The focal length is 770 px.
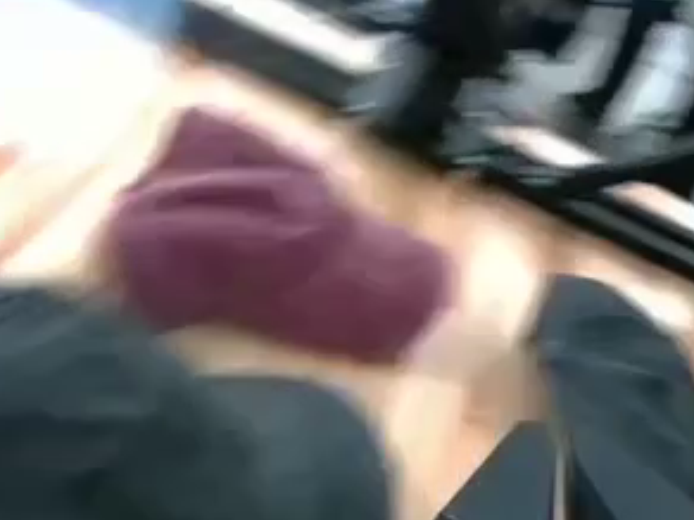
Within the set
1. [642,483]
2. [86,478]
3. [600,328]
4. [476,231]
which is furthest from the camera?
[476,231]

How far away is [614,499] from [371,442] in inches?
13.64

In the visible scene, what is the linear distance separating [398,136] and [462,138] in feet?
0.209

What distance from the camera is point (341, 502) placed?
37.8 cm

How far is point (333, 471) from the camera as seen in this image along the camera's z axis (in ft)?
1.279

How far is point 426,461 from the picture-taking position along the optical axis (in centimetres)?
47.4

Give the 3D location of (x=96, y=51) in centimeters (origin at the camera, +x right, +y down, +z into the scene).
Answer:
(-21.2, -18.1, 75.1)

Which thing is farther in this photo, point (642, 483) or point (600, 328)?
point (600, 328)

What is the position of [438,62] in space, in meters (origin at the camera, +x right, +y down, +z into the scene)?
(0.085, -0.175, 0.704)

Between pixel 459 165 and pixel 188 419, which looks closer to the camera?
pixel 188 419

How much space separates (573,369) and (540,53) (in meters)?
0.211

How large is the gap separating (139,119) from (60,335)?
38.9 centimetres

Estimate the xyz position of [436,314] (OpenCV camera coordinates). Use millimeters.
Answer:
(65, 39, 549)

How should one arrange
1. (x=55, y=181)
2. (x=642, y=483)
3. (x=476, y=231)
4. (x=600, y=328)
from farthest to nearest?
(x=476, y=231) > (x=55, y=181) > (x=600, y=328) > (x=642, y=483)

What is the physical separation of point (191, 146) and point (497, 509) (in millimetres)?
522

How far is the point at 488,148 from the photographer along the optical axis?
79.5 cm

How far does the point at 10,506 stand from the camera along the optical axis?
11.92 inches

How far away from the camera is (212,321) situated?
20.21 inches

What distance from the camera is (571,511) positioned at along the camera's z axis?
0.087 m

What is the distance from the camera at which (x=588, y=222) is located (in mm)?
817

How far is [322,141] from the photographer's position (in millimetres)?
772

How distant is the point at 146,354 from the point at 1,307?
2.25 inches

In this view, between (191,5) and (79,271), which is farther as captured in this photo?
(191,5)
